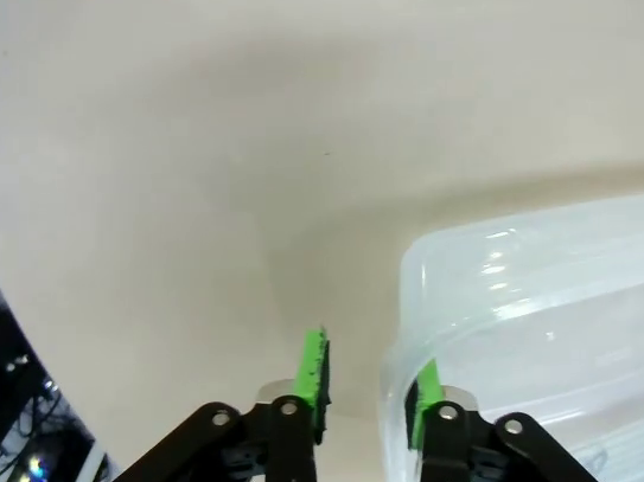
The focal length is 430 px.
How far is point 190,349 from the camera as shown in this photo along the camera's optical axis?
24.3cm

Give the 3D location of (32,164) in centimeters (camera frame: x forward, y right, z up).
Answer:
(20.1, -16.3, 4.4)

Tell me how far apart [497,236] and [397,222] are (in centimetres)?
5.3

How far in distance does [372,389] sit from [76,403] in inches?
8.69

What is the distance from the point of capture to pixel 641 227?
200mm

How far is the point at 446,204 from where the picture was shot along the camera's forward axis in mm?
203

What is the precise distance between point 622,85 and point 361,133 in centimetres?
14.1

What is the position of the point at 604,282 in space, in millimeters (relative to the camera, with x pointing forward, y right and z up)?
(213, 164, -23)

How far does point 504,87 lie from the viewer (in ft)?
0.59

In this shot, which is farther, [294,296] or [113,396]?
[113,396]

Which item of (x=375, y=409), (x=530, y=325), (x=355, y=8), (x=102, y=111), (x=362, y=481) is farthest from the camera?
(x=362, y=481)

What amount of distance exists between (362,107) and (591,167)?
0.12 meters

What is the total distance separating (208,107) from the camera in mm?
189

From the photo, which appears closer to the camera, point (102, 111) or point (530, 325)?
point (102, 111)

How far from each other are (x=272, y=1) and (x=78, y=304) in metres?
0.20

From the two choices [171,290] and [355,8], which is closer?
[355,8]

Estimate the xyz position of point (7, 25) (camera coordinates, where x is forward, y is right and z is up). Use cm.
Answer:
(16.9, -17.4, 12.0)

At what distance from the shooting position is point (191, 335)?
0.784 ft

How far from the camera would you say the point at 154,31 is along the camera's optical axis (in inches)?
6.89

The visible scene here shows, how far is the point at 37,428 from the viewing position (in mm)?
1323

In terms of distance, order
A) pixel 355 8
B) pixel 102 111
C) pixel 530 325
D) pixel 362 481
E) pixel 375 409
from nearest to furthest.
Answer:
pixel 355 8 < pixel 102 111 < pixel 530 325 < pixel 375 409 < pixel 362 481

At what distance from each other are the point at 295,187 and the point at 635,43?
19.4 centimetres

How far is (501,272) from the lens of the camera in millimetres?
212
